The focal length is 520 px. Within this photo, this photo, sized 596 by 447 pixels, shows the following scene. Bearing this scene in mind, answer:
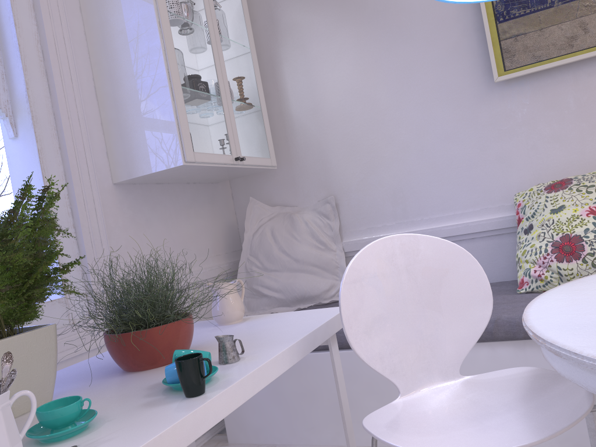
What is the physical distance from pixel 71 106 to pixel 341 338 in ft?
4.71

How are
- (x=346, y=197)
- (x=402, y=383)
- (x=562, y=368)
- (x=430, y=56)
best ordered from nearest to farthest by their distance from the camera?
(x=562, y=368)
(x=402, y=383)
(x=430, y=56)
(x=346, y=197)

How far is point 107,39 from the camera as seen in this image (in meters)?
2.19

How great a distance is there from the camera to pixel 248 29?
9.08ft

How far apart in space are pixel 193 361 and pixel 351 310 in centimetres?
42

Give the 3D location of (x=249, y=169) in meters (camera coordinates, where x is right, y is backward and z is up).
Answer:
(-0.24, -2.61, 0.28)

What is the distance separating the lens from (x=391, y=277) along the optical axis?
136cm

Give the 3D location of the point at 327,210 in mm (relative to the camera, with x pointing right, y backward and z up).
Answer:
(163, -2808, 68)

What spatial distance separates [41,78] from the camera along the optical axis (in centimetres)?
203

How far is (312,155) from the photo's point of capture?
112 inches

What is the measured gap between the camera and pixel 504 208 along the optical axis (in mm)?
2458

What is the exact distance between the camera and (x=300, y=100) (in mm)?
2859

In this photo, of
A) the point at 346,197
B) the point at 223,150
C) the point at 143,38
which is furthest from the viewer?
the point at 346,197

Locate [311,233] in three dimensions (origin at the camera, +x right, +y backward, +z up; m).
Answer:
(0.07, -2.78, -0.05)

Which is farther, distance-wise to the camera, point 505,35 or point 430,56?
point 430,56

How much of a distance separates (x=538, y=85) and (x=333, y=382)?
5.32ft

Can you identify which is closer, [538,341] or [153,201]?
[538,341]

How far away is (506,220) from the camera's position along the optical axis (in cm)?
244

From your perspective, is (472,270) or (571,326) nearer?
(571,326)

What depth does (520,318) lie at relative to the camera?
68.9 inches

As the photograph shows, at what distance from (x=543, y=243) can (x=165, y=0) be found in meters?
1.81

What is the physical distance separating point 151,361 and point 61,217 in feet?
3.16

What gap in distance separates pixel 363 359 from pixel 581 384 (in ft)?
1.59
